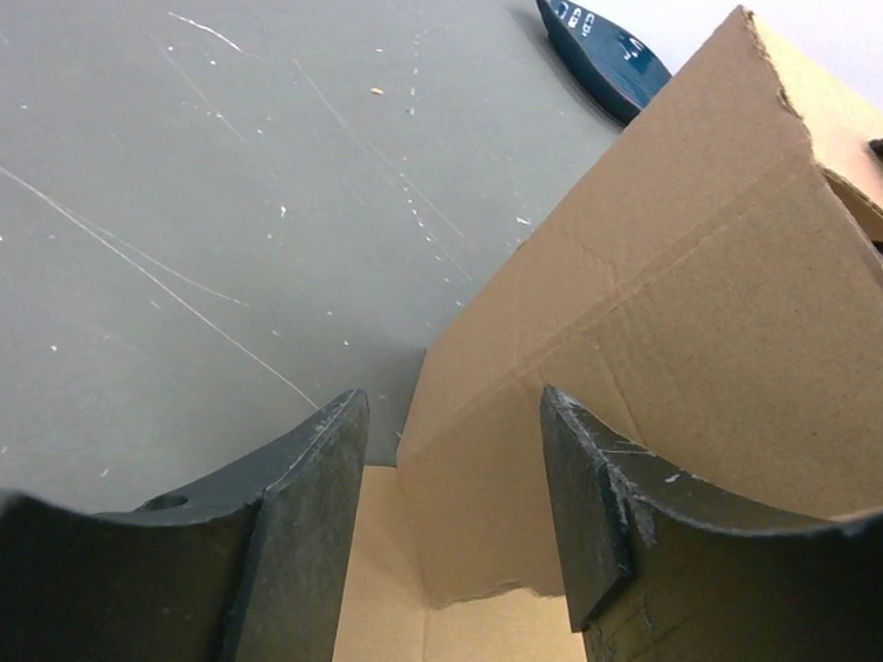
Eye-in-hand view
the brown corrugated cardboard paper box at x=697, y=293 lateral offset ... Right 2.0 in
